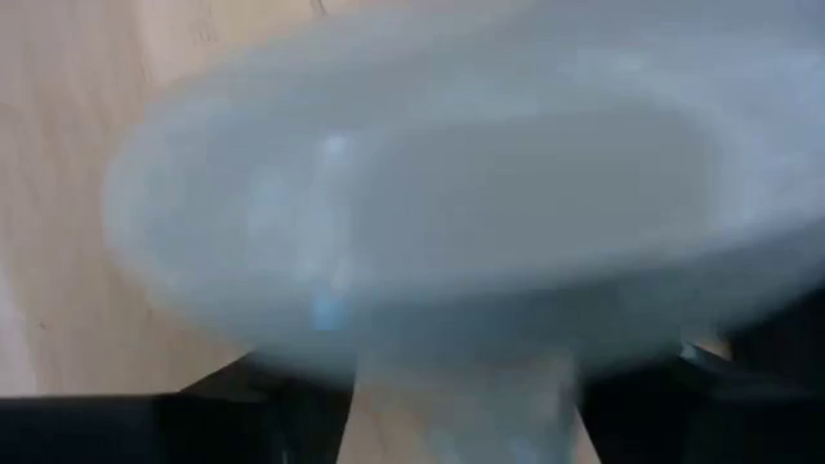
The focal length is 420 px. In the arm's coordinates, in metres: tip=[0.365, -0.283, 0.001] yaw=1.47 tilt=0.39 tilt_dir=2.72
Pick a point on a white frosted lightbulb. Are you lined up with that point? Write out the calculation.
White frosted lightbulb: at (426, 221)
Spot straight below the gripper: (455, 306)
Error right in the picture ≈ -0.009 m
Error up in the picture ≈ 0.022 m
Picture right, in the arm's axes = (cos(yaw), sin(yaw)) = (cos(1.47), sin(1.47)) = (0.101, 0.995)
Picture up, in the arm's axes = (-sin(yaw), cos(yaw)) = (-0.995, 0.101)
Move = error right * picture right + error up * picture up = -0.009 * (0.101, 0.995) + 0.022 * (-0.995, 0.101) = (-0.023, -0.007) m
Target = tip + move = (0.365, -0.283) + (-0.023, -0.007) = (0.342, -0.290) m
Length of the move = sqrt((-0.023)^2 + (-0.007)^2) = 0.024 m
Lined up (within 0.02 m)? 0.024 >= 0.02, so no
